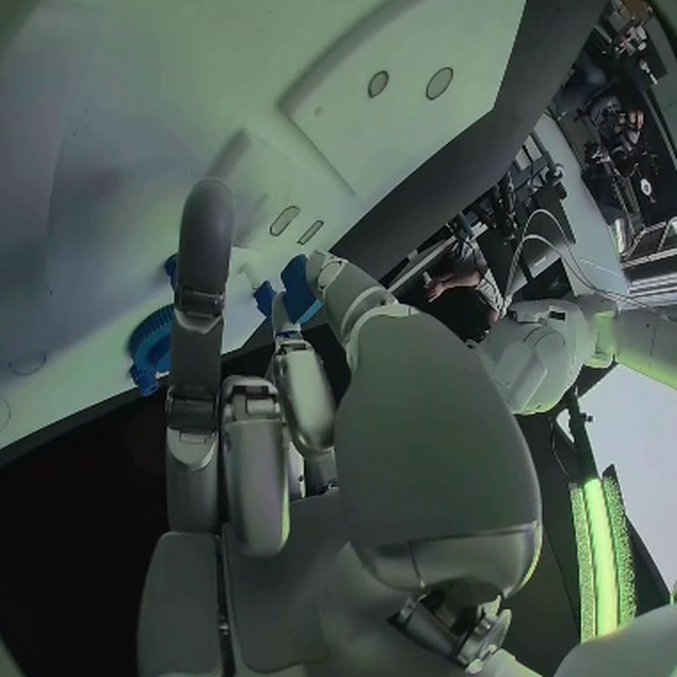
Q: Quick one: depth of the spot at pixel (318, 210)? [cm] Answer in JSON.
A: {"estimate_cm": 16.7}
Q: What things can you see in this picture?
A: I can see a grey robot hand, blue plastic parts including a toothed one, a pale work surface with slots and holes, another robot arm, a glowing green light and cluttered equipment.
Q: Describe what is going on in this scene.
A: A grey robot hand reaches towards a pale work surface, with a small blue piece at its fingertips and a blue toothed part close by. The view is tilted, and part of another robot arm can be seen on the right. Behind it are a glowing green light, cables, a person's arm and cluttered equipment.
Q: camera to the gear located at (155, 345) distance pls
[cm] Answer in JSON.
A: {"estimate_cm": 14.0}
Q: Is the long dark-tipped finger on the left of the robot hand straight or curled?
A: Mostly straight
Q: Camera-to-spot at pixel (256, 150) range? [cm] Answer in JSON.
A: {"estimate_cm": 9.3}
